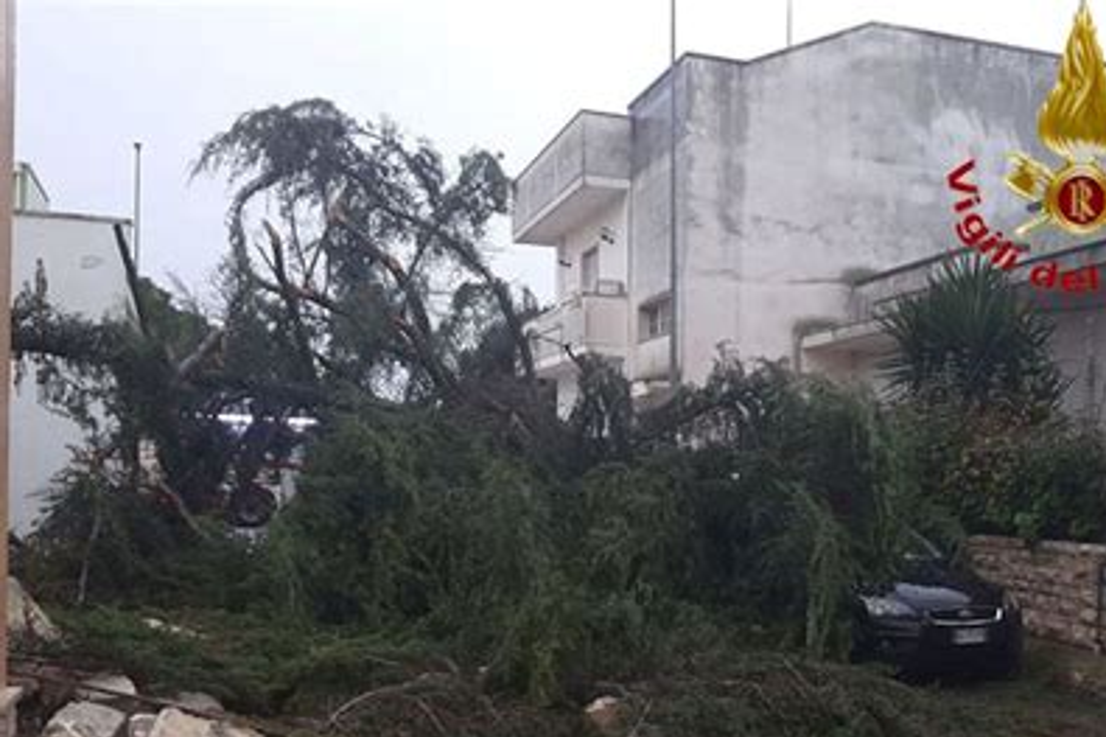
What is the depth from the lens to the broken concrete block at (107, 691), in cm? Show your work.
Edges: (76, 689), (137, 705)
Real size across the line of sight ≈ 35.3 cm
Size in pixels = √((137 - 76)² + (705 - 689)²) = 63 px
Focal length ≈ 1250 px
Distance = focal length · real size / size in pixels = 1250 · 35.3 / 63 = 700.4 cm
